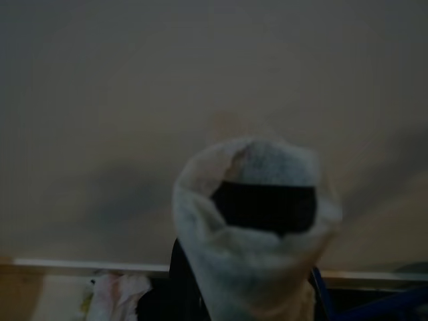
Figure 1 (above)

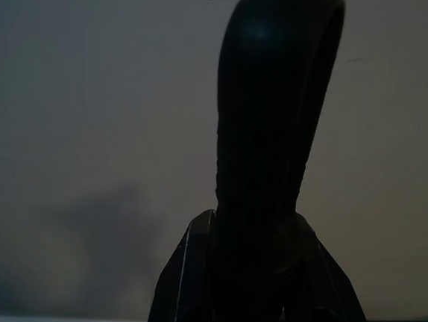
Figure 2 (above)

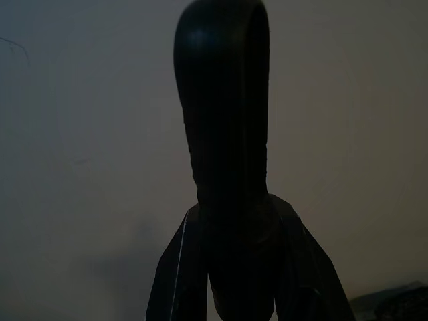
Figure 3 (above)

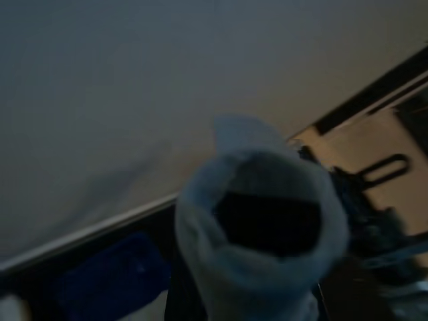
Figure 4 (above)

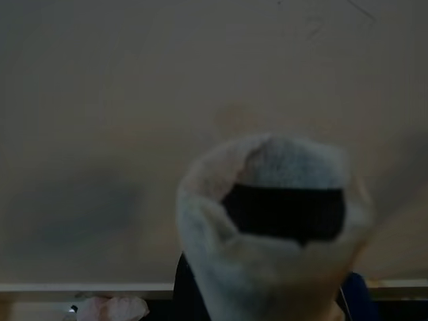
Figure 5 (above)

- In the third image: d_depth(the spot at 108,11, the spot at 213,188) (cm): 15.1
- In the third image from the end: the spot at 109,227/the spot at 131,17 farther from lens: spot at 109,227
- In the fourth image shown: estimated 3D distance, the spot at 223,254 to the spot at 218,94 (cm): 27.9
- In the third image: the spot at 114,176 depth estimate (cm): 29.9
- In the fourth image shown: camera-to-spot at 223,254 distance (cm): 7.6
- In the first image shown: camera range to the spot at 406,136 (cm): 30.9
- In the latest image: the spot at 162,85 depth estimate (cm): 29.7
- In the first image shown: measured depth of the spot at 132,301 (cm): 62.7
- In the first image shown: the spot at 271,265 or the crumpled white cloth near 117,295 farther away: crumpled white cloth near 117,295
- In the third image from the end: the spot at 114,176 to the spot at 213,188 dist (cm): 26.0
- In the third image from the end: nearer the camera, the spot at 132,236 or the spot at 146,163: spot at 146,163
